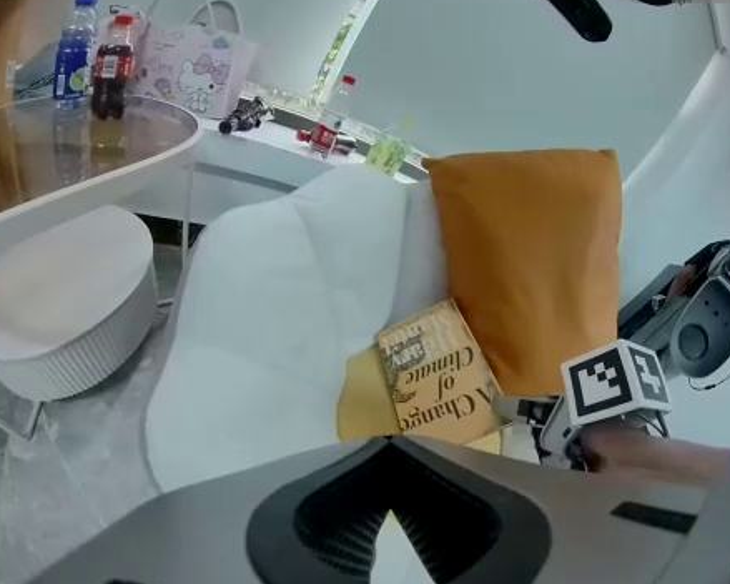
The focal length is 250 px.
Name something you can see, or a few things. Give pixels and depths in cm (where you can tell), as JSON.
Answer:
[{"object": "round white ribbed stool", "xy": [55, 305]}, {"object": "white bag", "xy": [200, 62]}, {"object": "orange cushion", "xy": [529, 265], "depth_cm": 35.6}, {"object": "white armchair", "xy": [281, 315], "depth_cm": 28.2}, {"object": "yellow cushion", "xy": [355, 418], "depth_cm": 33.8}]

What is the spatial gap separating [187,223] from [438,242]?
1.767 feet

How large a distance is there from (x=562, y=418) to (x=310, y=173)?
2.460 feet

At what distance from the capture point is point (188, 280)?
0.258 meters

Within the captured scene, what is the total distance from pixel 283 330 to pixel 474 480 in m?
0.251

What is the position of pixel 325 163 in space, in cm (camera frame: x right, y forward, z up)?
(-11.2, 66.1, 35.5)

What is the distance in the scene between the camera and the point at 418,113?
2.550ft

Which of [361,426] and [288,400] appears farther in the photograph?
[361,426]

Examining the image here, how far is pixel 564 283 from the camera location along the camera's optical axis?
1.118 ft

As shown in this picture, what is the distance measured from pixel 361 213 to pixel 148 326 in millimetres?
513

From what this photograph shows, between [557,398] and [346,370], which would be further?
[346,370]

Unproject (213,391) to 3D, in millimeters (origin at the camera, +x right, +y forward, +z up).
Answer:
(-149, 214, -94)

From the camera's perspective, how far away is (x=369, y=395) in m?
0.379

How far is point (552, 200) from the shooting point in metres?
0.344

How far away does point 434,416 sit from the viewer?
33.4 centimetres

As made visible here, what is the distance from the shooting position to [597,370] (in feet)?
0.520

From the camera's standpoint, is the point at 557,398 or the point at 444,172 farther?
the point at 444,172

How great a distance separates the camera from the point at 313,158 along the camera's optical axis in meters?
0.646
